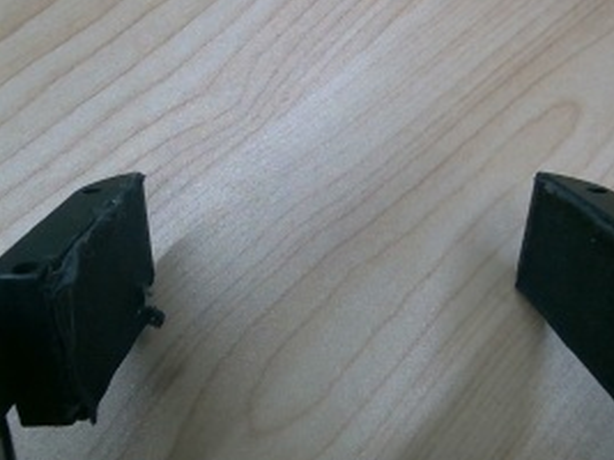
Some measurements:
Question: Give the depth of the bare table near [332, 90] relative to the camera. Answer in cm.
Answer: 12.1 cm

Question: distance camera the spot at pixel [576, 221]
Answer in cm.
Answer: 7.4 cm

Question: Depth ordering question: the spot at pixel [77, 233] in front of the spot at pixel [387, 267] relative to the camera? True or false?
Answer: true

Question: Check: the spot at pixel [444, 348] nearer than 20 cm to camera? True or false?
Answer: true

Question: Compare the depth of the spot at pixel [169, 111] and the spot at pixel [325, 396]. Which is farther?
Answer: the spot at pixel [169, 111]

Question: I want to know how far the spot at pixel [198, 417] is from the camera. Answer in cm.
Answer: 9.1 cm

